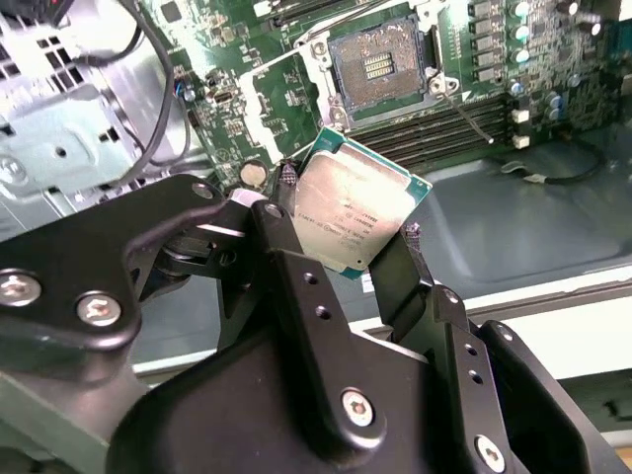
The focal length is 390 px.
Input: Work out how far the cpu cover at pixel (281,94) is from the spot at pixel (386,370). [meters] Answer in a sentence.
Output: The distance of the cpu cover at pixel (281,94) from the spot at pixel (386,370) is about 0.238 m.
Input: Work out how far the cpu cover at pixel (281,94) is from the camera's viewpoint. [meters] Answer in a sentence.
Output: The cpu cover at pixel (281,94) has a depth from the camera of 0.281 m.
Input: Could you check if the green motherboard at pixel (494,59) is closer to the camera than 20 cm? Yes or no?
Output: no
